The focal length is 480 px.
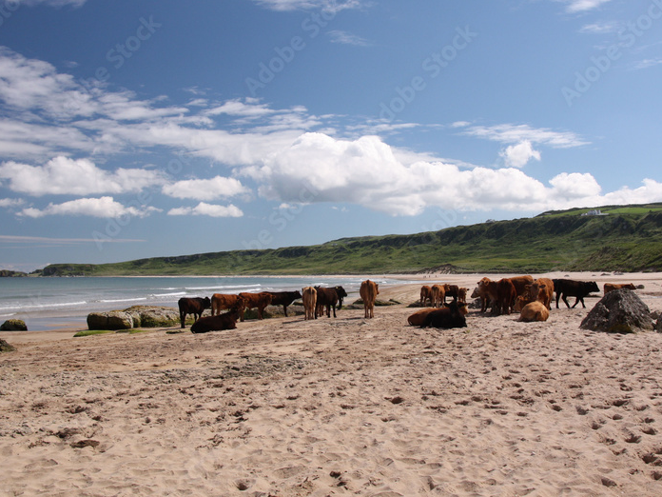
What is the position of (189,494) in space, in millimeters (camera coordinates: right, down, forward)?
(-1367, 2400, 4858)

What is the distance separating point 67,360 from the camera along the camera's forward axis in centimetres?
1308

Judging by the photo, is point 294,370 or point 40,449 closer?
point 40,449

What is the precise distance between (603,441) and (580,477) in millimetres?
1166

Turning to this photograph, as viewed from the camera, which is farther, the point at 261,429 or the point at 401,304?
the point at 401,304

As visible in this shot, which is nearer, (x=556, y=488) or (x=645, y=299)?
(x=556, y=488)

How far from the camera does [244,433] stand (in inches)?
255

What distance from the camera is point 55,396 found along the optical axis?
28.1 ft

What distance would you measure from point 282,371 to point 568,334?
8420 mm

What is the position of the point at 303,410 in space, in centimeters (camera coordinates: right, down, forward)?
(-39, 245, 738)

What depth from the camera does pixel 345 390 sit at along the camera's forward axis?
840cm

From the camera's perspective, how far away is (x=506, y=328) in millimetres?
15148

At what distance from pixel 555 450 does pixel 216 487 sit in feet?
12.4

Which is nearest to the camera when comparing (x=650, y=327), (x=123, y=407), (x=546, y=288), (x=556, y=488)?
(x=556, y=488)

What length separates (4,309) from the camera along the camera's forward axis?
3910cm

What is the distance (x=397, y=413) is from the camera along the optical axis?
709 centimetres

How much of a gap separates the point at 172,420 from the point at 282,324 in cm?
1372

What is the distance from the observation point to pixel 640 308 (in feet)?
45.3

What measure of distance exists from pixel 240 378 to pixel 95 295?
59640 millimetres

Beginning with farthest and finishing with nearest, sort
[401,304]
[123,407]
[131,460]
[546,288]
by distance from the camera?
1. [401,304]
2. [546,288]
3. [123,407]
4. [131,460]

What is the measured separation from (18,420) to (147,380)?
253 cm

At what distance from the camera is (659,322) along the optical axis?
13.2 meters

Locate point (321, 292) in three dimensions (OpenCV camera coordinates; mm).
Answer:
(-379, 2084, 22811)
